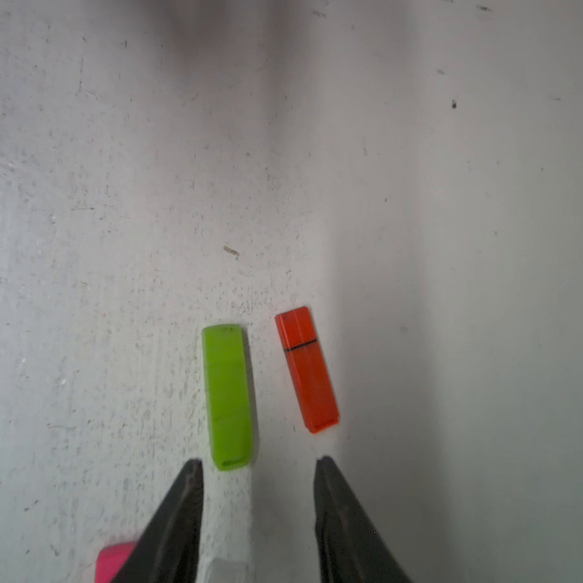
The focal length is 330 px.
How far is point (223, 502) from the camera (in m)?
0.14
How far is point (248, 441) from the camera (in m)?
0.14
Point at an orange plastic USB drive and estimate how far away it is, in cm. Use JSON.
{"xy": [306, 371], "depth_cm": 15.8}
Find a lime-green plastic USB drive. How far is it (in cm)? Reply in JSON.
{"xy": [229, 399], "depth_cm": 14.4}
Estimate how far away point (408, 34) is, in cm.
22.8
